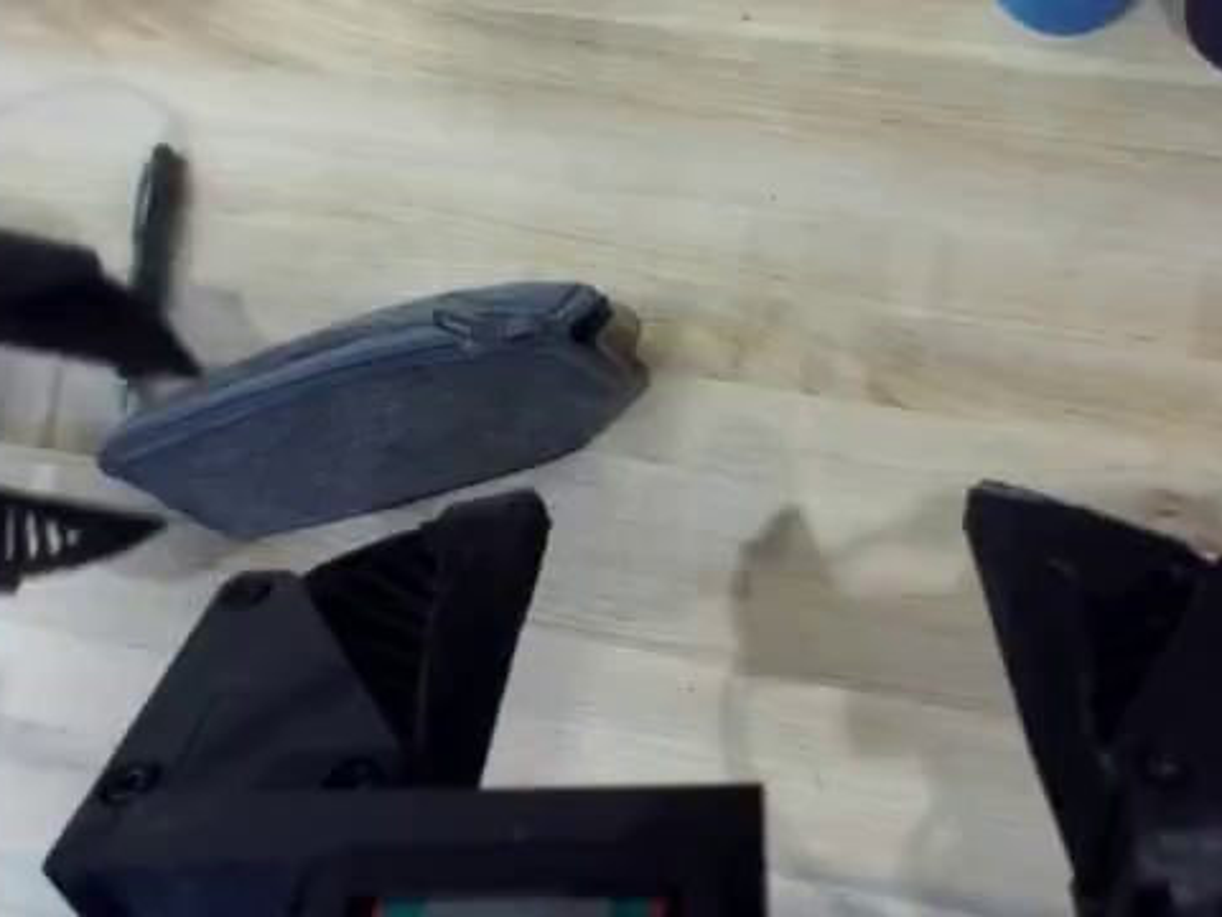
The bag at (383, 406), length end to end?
24.0 cm

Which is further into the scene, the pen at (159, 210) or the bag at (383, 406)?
the pen

